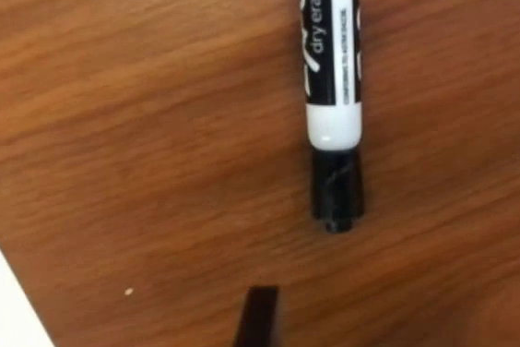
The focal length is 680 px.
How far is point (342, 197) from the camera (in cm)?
21.5
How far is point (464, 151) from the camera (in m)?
0.22
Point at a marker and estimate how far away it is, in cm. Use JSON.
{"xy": [333, 62], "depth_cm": 19.7}
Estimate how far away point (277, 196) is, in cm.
22.3
